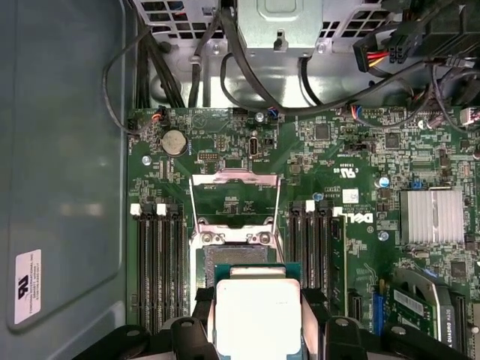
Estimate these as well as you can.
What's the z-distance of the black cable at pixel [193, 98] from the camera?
10.3 inches

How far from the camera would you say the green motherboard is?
9.6 inches

